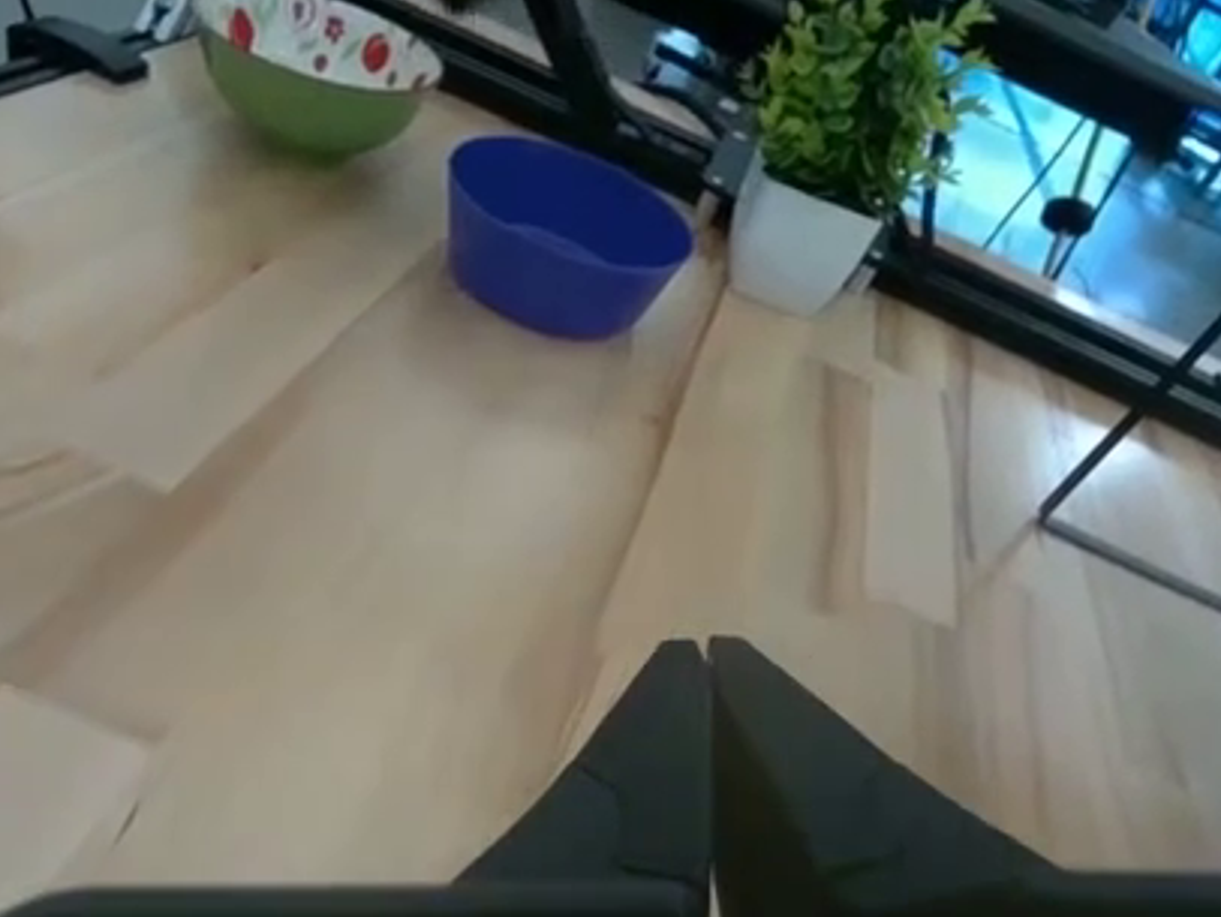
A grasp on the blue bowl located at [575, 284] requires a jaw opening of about 10.0 cm.
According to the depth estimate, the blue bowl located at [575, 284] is 42.0 cm from the camera.
